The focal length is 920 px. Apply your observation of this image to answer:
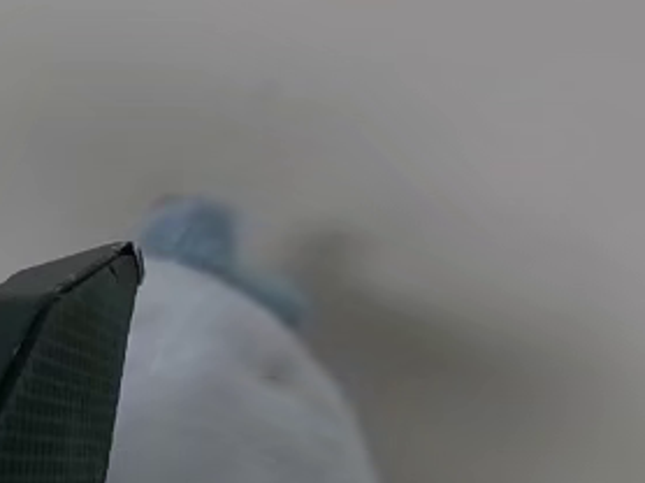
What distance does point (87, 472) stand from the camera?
0.292ft

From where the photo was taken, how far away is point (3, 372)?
0.071 metres

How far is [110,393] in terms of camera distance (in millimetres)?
97

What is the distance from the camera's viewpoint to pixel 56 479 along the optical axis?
0.261ft
